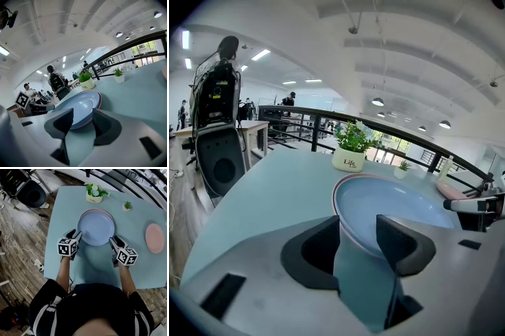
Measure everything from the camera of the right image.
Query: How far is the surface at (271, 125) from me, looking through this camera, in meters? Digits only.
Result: 2.157
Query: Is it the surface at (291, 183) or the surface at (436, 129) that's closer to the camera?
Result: surface at (291, 183)
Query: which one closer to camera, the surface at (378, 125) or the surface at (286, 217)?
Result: surface at (286, 217)
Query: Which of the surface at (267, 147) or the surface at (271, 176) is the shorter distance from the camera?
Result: surface at (271, 176)
